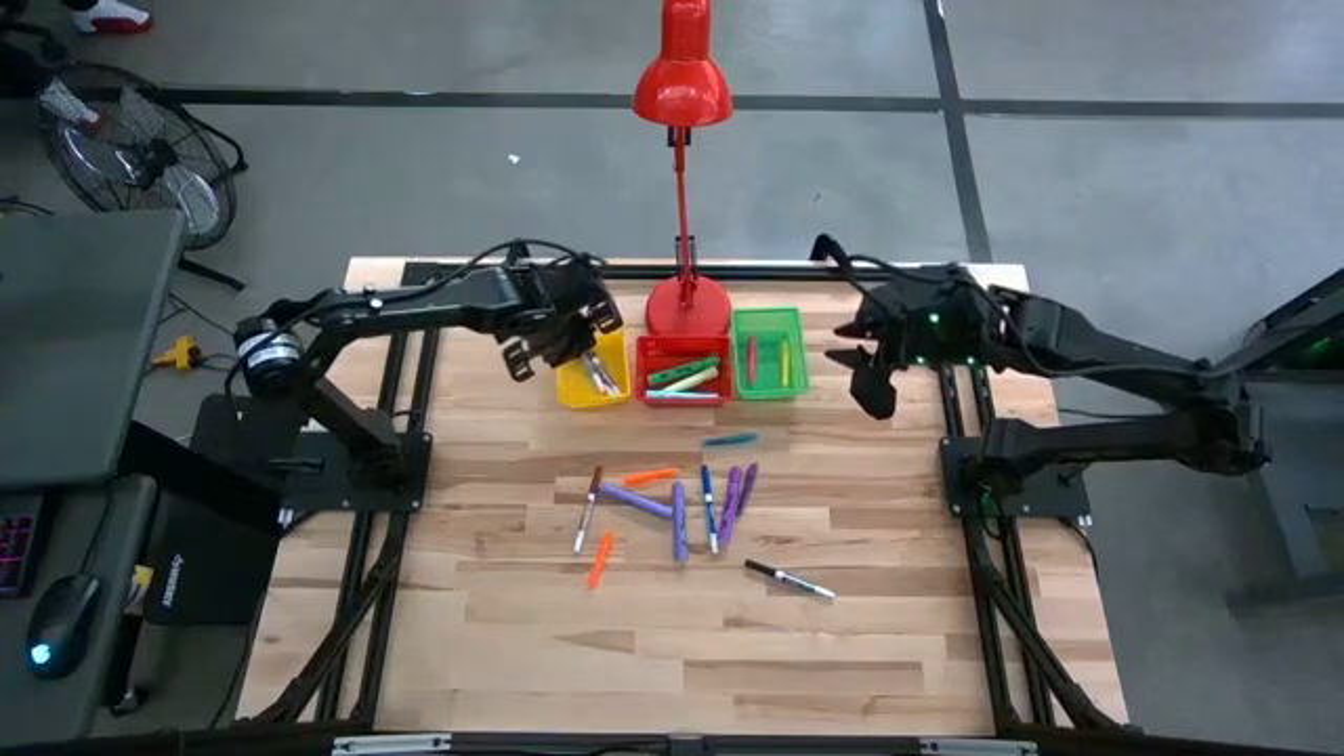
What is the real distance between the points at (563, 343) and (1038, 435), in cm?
64.6
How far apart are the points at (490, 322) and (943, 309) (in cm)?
49.8
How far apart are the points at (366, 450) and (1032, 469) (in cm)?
89.0
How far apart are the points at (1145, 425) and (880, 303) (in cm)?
35.0
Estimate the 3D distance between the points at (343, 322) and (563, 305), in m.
0.262
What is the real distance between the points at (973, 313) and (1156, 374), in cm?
18.4
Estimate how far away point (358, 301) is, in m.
0.694
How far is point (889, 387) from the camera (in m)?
0.788
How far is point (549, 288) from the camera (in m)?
0.831
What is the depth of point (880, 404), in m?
0.775
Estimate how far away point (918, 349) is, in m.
0.759
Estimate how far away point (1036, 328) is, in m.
0.668
